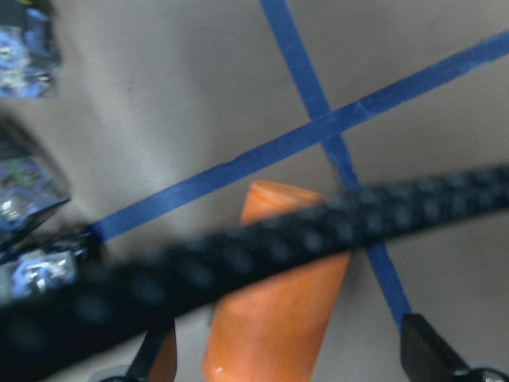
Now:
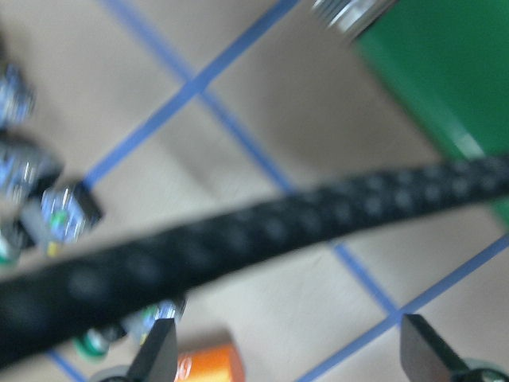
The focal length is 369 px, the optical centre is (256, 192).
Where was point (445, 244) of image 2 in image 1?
out of view
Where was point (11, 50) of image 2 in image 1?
out of view
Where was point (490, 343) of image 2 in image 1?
out of view
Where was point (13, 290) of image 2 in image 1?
on the gripper
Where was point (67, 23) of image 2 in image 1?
out of view
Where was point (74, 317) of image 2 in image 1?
on the gripper
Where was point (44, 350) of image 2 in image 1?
on the gripper
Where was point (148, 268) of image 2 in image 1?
moved
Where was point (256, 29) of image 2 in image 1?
out of view
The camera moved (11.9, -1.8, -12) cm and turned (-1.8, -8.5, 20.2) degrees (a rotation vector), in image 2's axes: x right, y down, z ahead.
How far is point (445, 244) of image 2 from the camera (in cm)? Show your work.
Match in image 1: out of view, so can't triangulate
Depth ≈ 28.2 cm
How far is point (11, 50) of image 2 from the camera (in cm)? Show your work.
Match in image 1: out of view, so can't triangulate
Depth ≈ 27.0 cm
